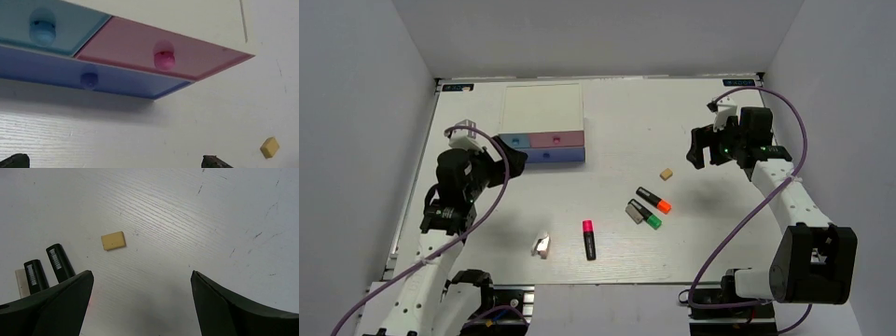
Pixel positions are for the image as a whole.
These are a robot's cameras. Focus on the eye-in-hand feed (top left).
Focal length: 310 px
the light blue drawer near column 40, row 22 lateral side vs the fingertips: Left.
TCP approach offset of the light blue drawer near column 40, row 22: 0.12 m.
